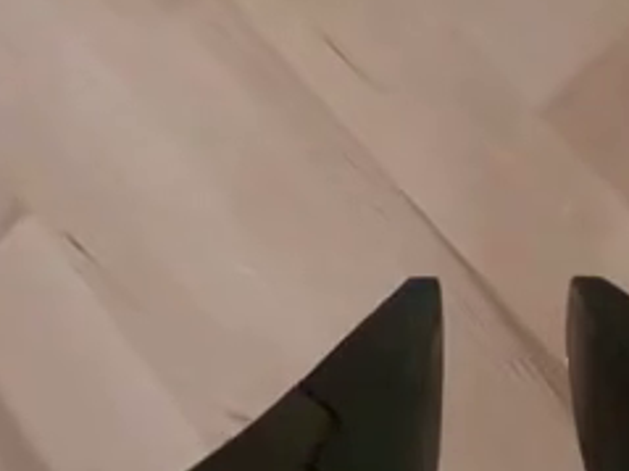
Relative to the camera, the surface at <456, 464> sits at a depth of 9.6 in.
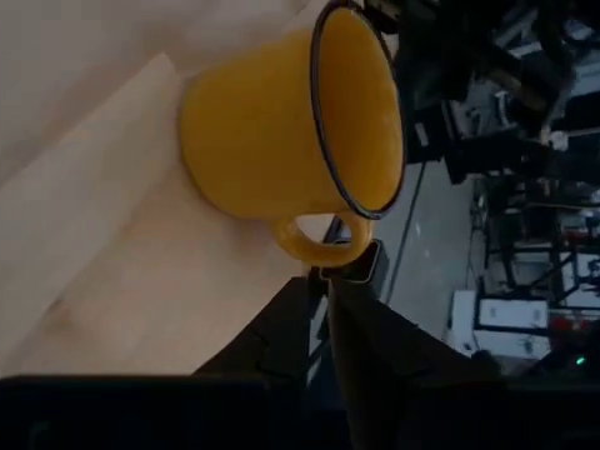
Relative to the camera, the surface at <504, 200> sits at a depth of 164.5 in.
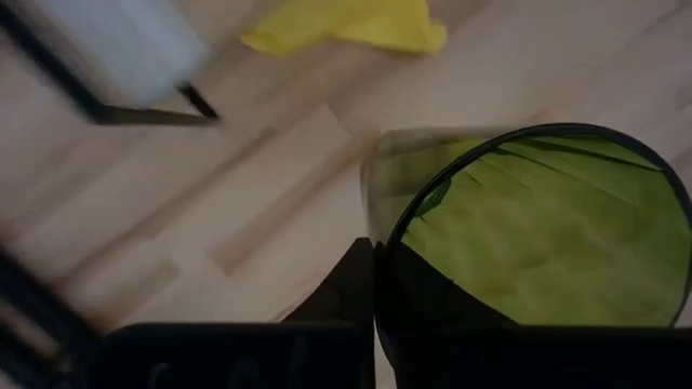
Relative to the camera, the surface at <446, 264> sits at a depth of 5.7 in.
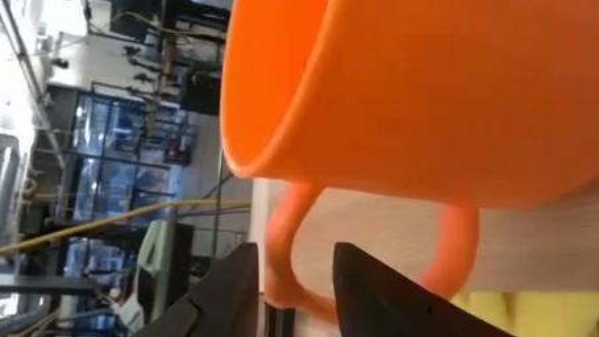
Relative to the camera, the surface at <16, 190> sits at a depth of 175.9 in.
